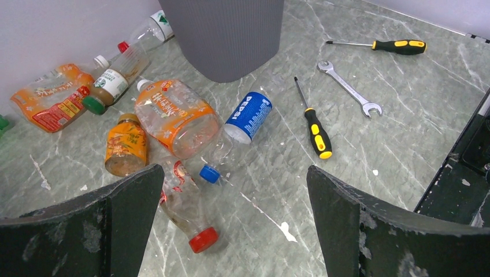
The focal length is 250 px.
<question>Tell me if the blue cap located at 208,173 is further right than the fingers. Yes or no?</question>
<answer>No</answer>
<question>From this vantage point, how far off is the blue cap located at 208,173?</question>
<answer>Approximately 15.6 inches</answer>
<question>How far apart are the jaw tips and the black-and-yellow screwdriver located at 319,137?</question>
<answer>Approximately 11.8 inches</answer>
